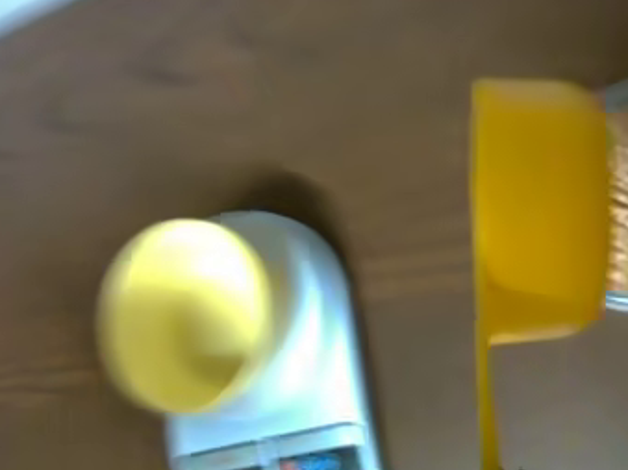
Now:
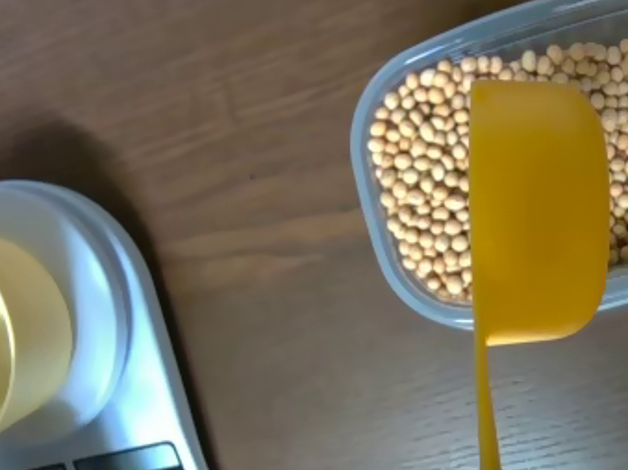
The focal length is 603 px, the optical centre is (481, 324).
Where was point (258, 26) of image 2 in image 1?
[447, 100]
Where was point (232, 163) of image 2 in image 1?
[418, 201]
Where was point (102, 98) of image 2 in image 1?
[321, 155]
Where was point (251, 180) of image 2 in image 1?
[432, 214]
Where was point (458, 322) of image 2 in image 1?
[618, 302]
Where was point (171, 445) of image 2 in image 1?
[351, 425]
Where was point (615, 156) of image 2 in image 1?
out of view
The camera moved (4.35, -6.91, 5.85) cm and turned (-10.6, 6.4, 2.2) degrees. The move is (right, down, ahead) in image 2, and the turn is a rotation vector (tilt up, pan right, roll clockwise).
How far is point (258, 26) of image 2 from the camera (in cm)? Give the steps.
Match in image 1: (447, 100)
Lens distortion: small
Corrected for the turn = (447, 100) rotated by (10.6, -6.4, -2.2) degrees = (360, -39)
Parallax in x = 360 - 258 = 102 px
Pixels from centre = 360 - 481 = -121 px
Depth = (focal length * move right - pixels from centre * move ahead) / parallax = (603 * 4.35 - (-121) * 5.85) / 102 = (2623.05 - (-707.85)) / 102 = 3330.9 / 102 = 32.7 cm
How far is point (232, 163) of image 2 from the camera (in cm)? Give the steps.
Match in image 1: (418, 201)
Lens distortion: small
Corrected for the turn = (418, 201) rotated by (10.6, -6.4, -2.2) degrees = (336, 79)
Parallax in x = 336 - 232 = 104 px
Pixels from centre = 336 - 481 = -145 px
Depth = (focal length * move right - pixels from centre * move ahead) / parallax = (603 * 4.35 - (-145) * 5.85) / 104 = (2623.05 - (-848.25)) / 104 = 3471.3 / 104 = 33.4 cm
